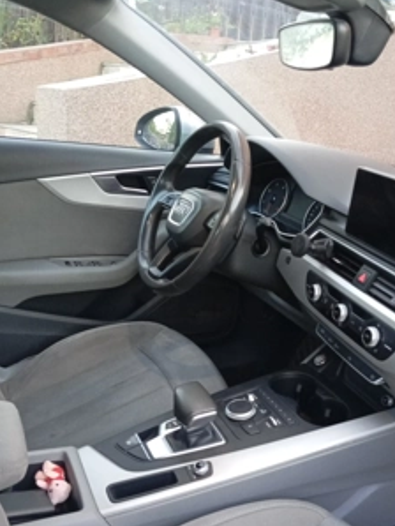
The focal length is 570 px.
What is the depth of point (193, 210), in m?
1.123
